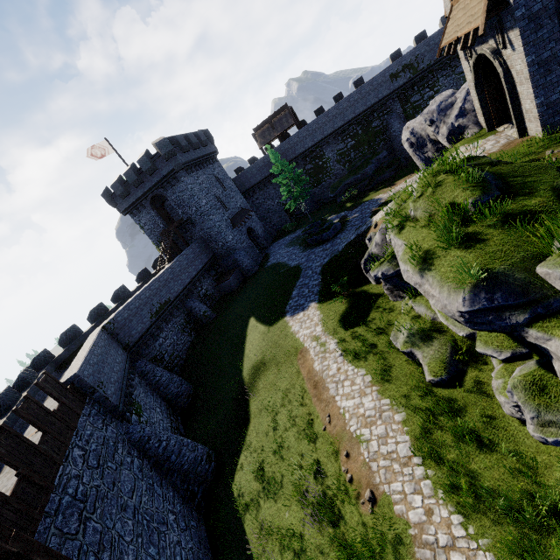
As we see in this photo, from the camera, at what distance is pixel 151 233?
35188mm

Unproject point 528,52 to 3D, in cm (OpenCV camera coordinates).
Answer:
(871, -798, 984)

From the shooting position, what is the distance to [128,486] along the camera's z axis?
11047 mm

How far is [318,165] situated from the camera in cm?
4025

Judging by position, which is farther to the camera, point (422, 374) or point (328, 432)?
point (328, 432)

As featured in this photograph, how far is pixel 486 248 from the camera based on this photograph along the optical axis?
282 inches

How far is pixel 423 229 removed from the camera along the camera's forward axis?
378 inches

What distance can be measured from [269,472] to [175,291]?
18967 mm

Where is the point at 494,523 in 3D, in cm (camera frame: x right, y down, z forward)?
(494, 560, 643)

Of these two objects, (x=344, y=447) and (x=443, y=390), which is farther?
(x=344, y=447)

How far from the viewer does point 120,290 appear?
27156mm

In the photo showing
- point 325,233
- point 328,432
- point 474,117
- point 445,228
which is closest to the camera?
point 445,228

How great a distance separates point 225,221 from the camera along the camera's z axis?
3372cm

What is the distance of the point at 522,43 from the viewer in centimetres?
976

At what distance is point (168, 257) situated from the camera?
29359 millimetres

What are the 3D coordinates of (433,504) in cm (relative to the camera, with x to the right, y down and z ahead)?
(401, 586, 731)

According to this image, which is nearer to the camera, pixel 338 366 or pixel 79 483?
pixel 79 483

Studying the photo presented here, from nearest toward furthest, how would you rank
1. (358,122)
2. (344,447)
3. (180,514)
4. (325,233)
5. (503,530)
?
(503,530) → (344,447) → (180,514) → (325,233) → (358,122)

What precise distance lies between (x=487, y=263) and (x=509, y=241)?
0.84 m

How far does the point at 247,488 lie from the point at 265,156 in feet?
128

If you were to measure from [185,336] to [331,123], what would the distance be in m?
31.9

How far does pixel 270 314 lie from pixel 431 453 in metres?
14.7

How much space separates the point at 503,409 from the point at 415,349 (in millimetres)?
3381
